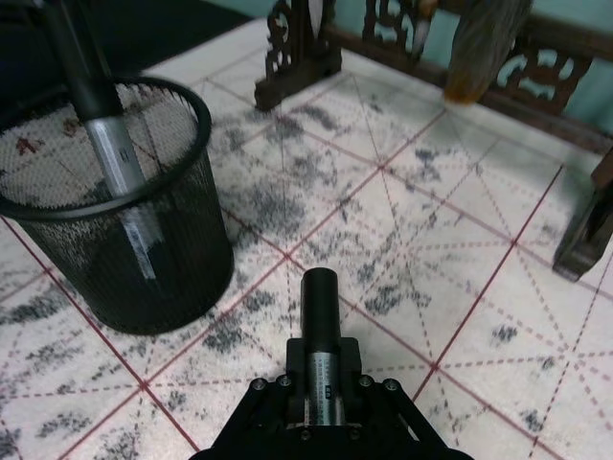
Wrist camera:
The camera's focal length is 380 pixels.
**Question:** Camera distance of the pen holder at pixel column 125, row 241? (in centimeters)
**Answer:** 14.0 cm or so.

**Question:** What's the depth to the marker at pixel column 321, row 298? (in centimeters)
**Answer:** That's 16.0 cm.

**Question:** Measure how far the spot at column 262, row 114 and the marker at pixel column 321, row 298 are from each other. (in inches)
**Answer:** Estimated: 8.1 in.

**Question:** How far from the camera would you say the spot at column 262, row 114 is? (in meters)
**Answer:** Somewhere near 0.317 m.

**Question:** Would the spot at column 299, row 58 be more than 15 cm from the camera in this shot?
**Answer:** yep

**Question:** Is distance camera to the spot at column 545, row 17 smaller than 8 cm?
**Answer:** nope

